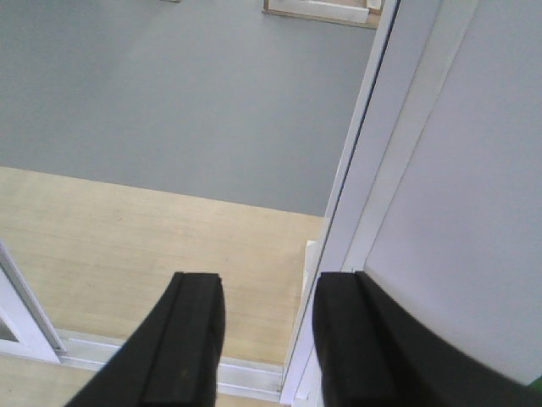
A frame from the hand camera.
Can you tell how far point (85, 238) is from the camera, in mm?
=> About 1292 millimeters from the camera.
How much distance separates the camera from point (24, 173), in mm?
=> 1474 millimeters, roughly.
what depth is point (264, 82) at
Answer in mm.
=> About 2027 millimeters.
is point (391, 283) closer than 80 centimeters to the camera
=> Yes.
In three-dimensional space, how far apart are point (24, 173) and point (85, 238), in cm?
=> I'd say 39.7 centimeters.
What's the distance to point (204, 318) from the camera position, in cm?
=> I'd estimate 9.2 centimeters.
